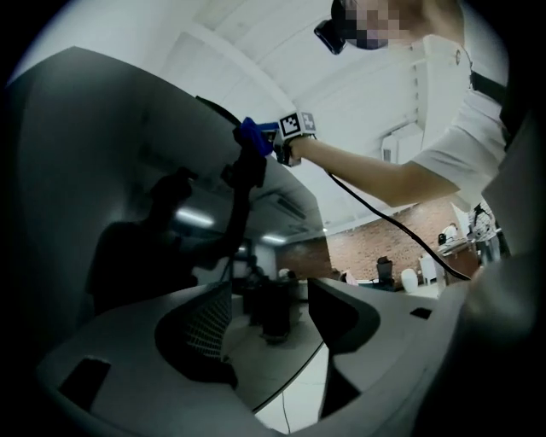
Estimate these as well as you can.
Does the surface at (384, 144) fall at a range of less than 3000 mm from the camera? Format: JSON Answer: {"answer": true}
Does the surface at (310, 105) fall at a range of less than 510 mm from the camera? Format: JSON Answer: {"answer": false}
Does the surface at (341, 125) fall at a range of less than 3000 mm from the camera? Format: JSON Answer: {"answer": true}
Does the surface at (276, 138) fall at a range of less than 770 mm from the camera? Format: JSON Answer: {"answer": true}
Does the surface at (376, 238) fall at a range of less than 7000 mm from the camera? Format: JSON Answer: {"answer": true}
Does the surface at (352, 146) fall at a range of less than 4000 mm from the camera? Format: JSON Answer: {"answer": true}
